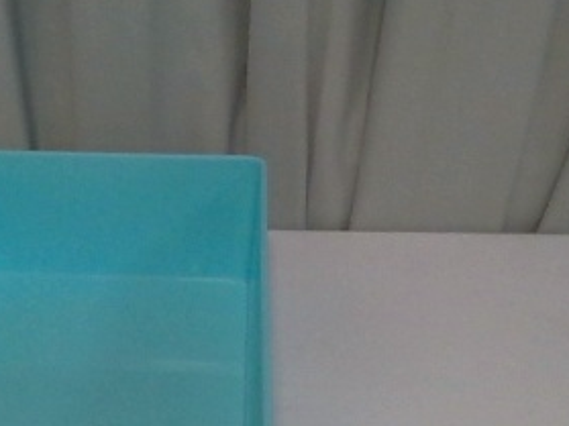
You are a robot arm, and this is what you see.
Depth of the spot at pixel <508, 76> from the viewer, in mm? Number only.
625

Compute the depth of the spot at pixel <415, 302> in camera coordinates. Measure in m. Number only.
0.619

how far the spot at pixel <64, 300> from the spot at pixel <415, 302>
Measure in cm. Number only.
26.0

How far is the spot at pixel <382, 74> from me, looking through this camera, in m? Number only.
0.616

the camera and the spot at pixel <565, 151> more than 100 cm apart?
No.

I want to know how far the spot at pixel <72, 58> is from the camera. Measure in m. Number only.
0.597

